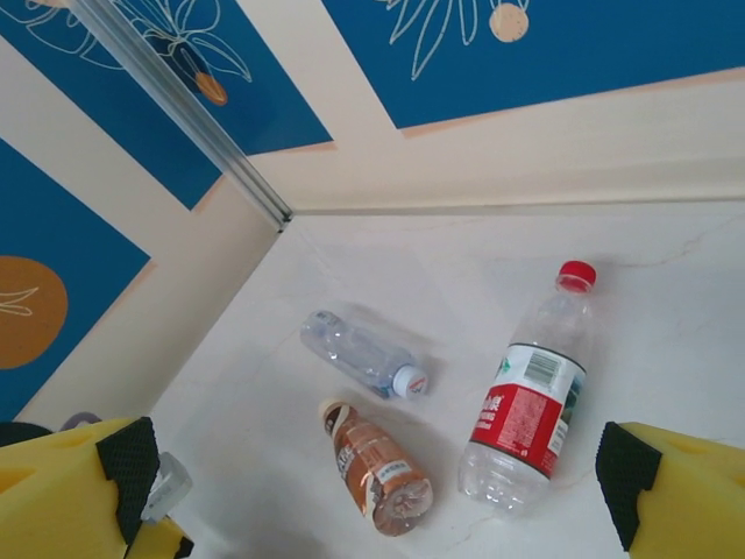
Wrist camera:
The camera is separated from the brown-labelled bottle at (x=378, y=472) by 36.9 centimetres.
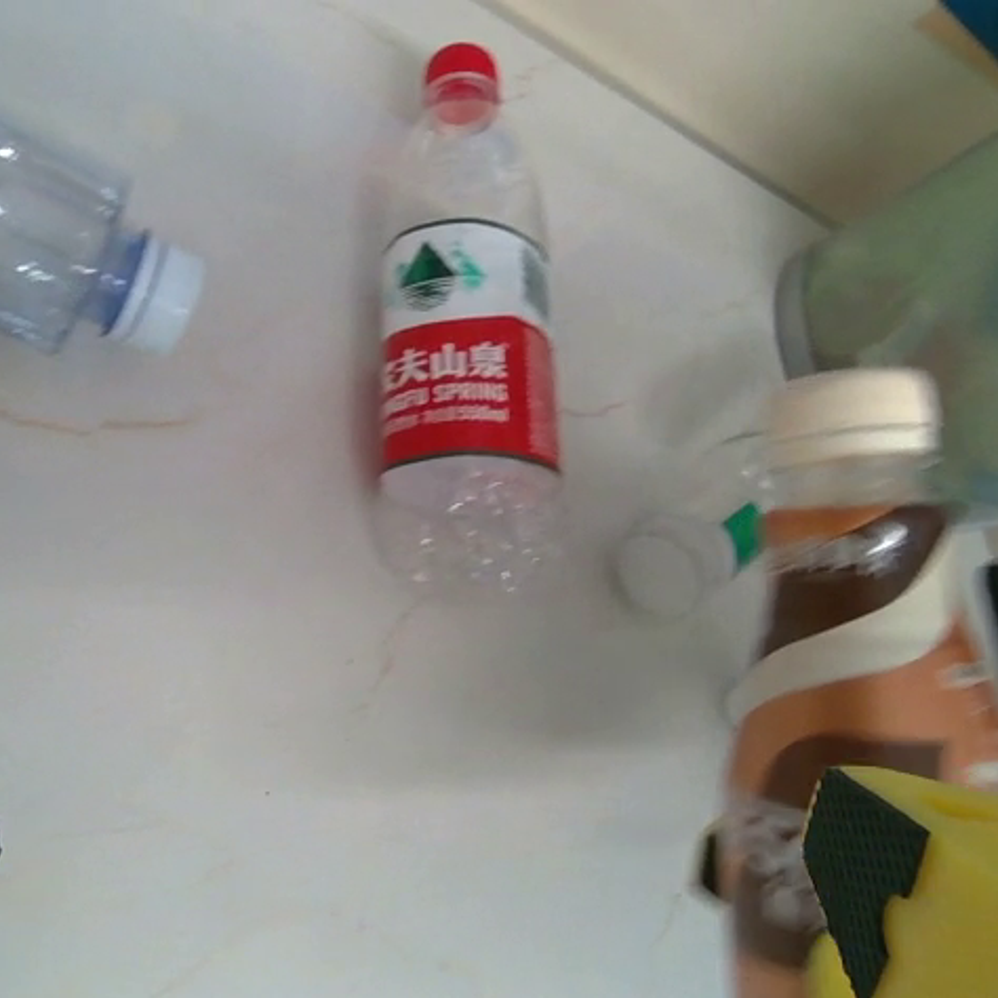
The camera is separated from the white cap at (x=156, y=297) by 23.0 centimetres.
